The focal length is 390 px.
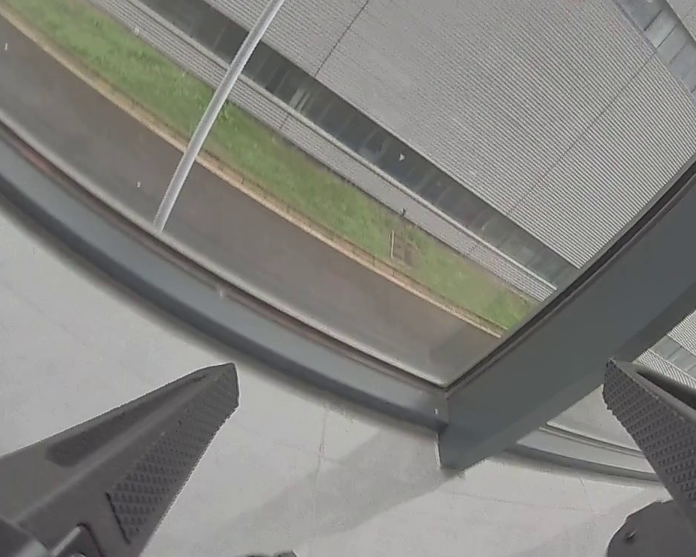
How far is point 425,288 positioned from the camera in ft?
2.239

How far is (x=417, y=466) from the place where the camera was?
731mm

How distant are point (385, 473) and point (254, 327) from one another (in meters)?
0.341

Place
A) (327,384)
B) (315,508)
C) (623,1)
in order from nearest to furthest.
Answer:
1. (623,1)
2. (315,508)
3. (327,384)

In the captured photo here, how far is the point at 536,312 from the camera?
69.6cm

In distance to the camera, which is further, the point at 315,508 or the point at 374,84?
the point at 315,508

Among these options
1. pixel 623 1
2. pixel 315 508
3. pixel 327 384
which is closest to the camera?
pixel 623 1

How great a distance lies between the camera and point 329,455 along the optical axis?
656 mm

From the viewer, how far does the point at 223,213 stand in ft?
2.045

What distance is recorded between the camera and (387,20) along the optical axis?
0.410 meters

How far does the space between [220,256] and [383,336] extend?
1.090 ft

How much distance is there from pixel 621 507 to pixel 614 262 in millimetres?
867

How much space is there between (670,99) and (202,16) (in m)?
0.692

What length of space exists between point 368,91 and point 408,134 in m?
0.083

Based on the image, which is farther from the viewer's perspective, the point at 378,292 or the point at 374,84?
the point at 378,292

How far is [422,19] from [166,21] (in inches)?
13.76

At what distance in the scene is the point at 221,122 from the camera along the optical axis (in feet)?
1.722

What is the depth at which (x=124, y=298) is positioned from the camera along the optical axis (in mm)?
612

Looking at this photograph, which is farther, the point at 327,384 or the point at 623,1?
the point at 327,384

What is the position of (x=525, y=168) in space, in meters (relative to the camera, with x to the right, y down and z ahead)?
(0.261, -0.155, 0.520)

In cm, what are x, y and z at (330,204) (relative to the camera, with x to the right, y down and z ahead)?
(-2.7, -11.1, 59.3)

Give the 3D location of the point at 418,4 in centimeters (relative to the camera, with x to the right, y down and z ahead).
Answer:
(7.8, -33.1, 39.3)

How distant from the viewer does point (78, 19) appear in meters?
0.441
